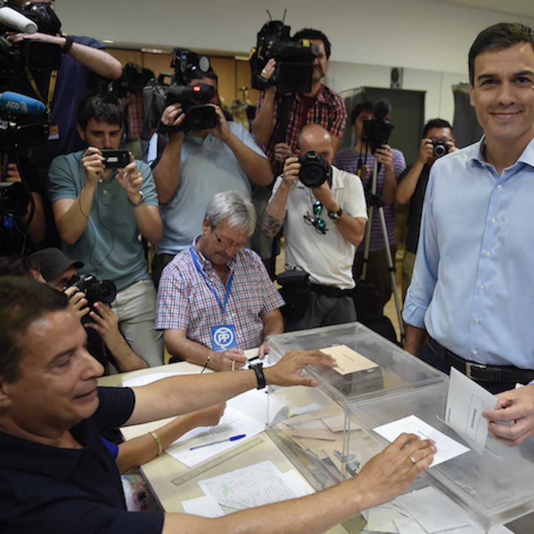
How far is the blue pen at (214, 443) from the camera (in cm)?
151.1
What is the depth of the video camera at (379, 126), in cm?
311.1
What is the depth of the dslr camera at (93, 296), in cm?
196.3
